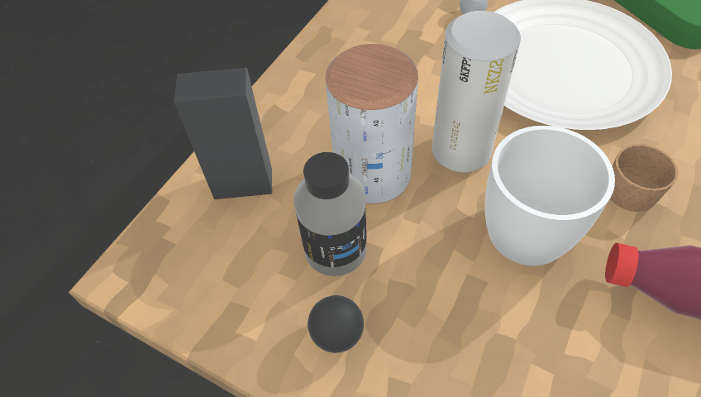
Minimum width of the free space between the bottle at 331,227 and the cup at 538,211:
9.0 cm
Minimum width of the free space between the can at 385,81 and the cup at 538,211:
6.4 cm
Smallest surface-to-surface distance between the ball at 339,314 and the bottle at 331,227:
2.8 cm
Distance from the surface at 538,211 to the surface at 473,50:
11.9 cm
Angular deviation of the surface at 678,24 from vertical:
0°
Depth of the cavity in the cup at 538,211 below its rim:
7.6 cm
